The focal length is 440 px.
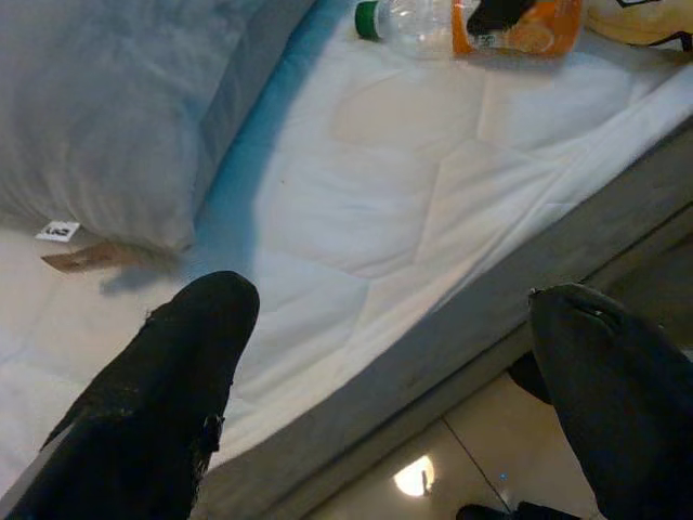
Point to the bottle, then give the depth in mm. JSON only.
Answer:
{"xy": [476, 23], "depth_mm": 355}

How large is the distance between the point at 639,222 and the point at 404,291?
33.7cm

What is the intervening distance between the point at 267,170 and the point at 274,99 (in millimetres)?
74

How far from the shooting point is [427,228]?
1.087ft

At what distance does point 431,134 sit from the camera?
350mm

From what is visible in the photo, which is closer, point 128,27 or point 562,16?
point 128,27

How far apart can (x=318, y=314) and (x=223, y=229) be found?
101 mm

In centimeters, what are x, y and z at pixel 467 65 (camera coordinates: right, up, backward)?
(9.7, 16.2, -36.6)

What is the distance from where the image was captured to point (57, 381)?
1.059 feet

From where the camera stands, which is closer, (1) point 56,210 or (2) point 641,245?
(1) point 56,210

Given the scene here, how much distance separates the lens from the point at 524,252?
13.69 inches

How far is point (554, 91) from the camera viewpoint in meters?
0.35

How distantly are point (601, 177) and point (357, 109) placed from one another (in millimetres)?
195

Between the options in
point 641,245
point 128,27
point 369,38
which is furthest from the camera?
point 641,245

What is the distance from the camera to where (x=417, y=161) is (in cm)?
34.5

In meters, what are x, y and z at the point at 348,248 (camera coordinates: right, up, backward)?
(-0.001, 0.009, -0.332)

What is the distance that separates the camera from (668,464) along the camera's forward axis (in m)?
0.06

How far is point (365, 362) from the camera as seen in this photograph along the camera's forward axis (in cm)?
32.6
